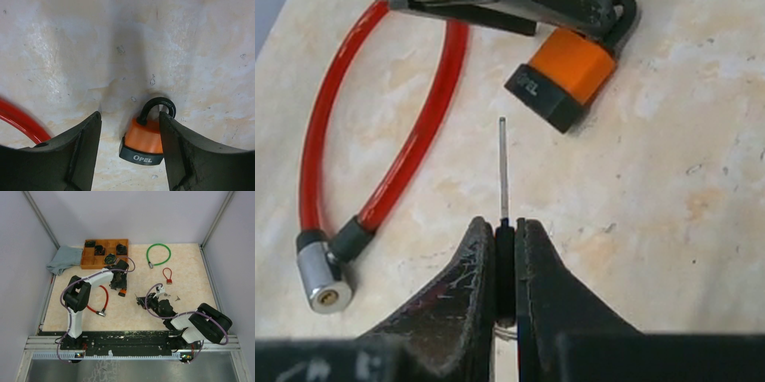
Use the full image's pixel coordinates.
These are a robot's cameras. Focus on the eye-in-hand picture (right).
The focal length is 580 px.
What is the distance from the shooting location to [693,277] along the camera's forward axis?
0.691 ft

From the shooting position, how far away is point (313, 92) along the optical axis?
0.509m

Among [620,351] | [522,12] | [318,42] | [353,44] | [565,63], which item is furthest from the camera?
[318,42]

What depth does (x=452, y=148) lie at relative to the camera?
13.31 inches

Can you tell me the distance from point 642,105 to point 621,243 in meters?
0.062

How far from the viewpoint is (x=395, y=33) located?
1.449 ft

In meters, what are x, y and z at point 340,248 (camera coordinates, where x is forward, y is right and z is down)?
(0.357, -0.102, 0.034)

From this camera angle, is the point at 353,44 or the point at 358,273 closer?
the point at 358,273

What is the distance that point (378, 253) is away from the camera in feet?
1.158

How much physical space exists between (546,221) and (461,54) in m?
0.144

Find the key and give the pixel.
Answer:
[501,163]

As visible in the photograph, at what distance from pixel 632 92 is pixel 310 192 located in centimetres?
25.9

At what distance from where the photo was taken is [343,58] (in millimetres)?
473

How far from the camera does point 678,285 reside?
0.213 meters

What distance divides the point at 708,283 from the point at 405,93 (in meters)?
0.259

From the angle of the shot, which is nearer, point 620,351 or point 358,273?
point 620,351

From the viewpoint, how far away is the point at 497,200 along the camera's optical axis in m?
0.297

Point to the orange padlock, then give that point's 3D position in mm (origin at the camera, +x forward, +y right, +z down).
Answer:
(565, 80), at (263, 25, -51)

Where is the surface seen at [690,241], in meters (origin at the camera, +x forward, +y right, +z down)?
(0.216, 0.067, 0.019)
